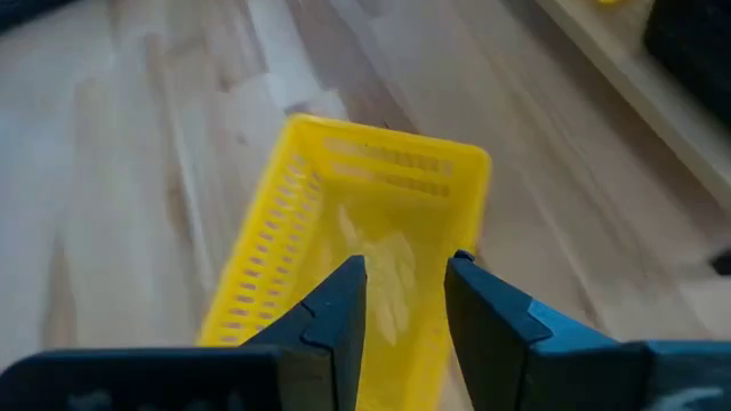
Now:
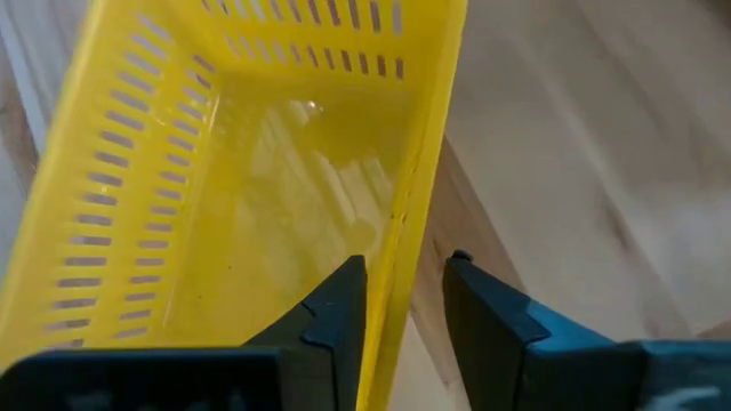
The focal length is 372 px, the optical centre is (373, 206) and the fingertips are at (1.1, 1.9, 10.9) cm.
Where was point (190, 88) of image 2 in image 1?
[308, 193]
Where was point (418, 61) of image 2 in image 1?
[459, 188]
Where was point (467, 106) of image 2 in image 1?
[491, 223]
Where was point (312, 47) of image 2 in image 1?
[387, 173]
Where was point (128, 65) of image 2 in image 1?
[283, 180]
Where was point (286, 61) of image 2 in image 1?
[367, 177]
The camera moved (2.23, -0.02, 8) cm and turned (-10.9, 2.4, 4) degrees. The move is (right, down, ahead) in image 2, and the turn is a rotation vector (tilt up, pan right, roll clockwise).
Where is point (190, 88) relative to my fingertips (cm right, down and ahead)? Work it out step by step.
Match in image 1: (308, 193)
Lens distortion: small
Without the rotation = (308, 193) rotated by (10.9, -2.4, -4) degrees = (287, 126)
Parallax in x = 287 - 190 = 97 px
Pixels from centre = 287 - 373 = -86 px
Depth = (focal length * move right - pixels from centre * move ahead) / parallax = (372 * 2.23 - (-86) * 8) / 97 = (829.56 - (-688)) / 97 = 1517.56 / 97 = 15.6 cm
Right of the camera = (x - centre x) * depth / focal length = (190 - 373) * 15.6 / 372 = -7.7 cm
Down from the camera = (y - centre y) * depth / focal length = (88 - 206) * 15.6 / 372 = -4.9 cm
From the fingertips = (right, down, depth) - fingertips = (-7.7, -4.9, 15.6) - (1.1, 1.9, 10.9) = (-8.8, -6.8, 4.7) cm
Between the fingers? no
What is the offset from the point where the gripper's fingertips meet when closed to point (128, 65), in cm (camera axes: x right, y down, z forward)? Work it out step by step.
Match in image 1: (283, 180)
Lens distortion: small
Without the rotation = (283, 180) rotated by (10.9, -2.4, -4) degrees = (259, 114)
Parallax in x = 259 - 128 = 131 px
Pixels from centre = 259 - 373 = -114 px
Depth = (focal length * move right - pixels from centre * move ahead) / parallax = (372 * 2.23 - (-114) * 8) / 131 = (829.56 - (-912)) / 131 = 1741.56 / 131 = 13.3 cm
Right of the camera: about -8.9 cm
Down from the camera: about -5.1 cm
From the fingertips = (right, down, depth) - fingertips = (-8.9, -5.1, 13.3) - (1.1, 1.9, 10.9) = (-10.0, -7.0, 2.4) cm
Between the fingers? no
